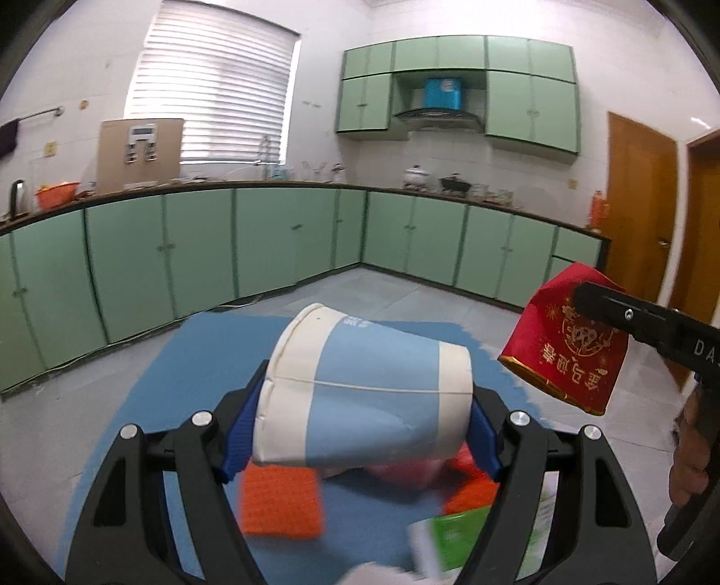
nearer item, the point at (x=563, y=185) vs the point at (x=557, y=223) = the point at (x=557, y=223)
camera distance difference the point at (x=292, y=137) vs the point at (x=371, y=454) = 2.1m
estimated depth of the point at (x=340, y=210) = 2.2m
